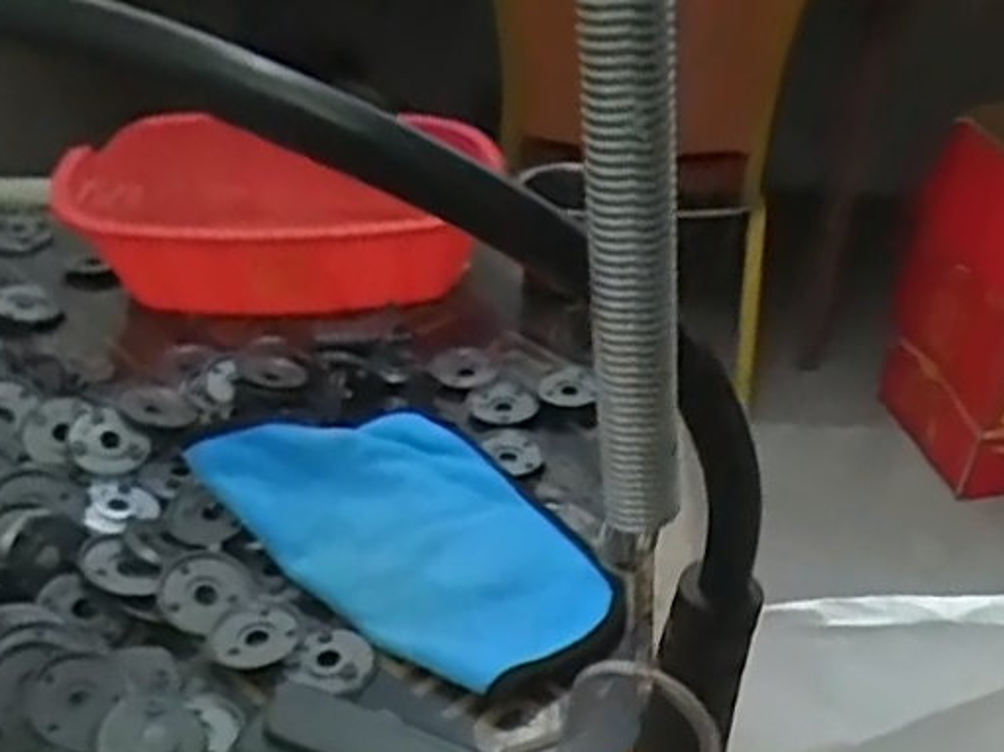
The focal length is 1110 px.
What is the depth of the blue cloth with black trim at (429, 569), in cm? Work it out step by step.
Opposite edges: (268, 423), (556, 676)
Physical span ≈ 18.8 cm
Span in pixels = sqrt((556 - 268)^2 + (676 - 423)^2) = 383 px
Depth = focal length * physical span / span in pixels = 1110 * 18.8 / 383 = 54.5 cm
